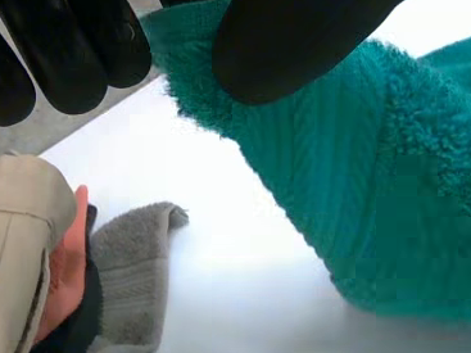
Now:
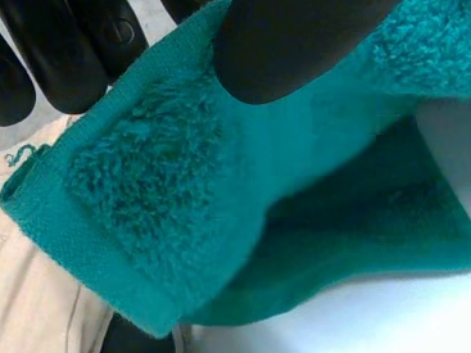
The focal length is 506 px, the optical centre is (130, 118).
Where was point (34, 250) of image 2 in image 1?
out of view
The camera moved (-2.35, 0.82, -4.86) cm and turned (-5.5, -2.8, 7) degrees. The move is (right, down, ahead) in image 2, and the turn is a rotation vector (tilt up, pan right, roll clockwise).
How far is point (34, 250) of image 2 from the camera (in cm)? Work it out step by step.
Same point in image 1: out of view, so can't triangulate
Depth ≈ 28.6 cm
